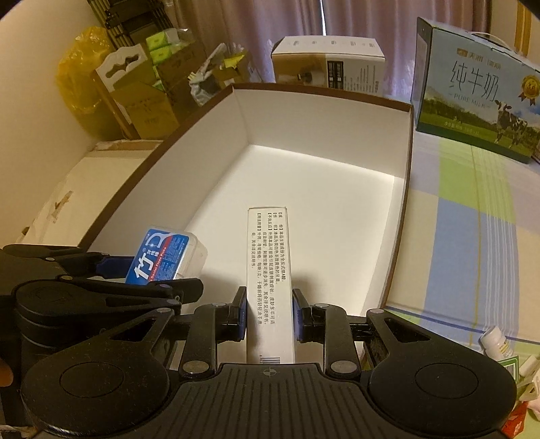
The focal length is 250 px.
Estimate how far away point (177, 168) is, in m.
0.274
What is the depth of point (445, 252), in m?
0.231
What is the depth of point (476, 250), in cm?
22.2
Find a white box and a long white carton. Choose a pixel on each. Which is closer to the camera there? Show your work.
White box: pixel (330, 65), depth ~ 29.8 cm
Long white carton: pixel (268, 256), depth ~ 12.9 cm
Comparison: 12.9 < 29.8
Closer to the camera: long white carton
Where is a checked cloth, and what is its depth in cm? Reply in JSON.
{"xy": [473, 202], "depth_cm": 25.5}
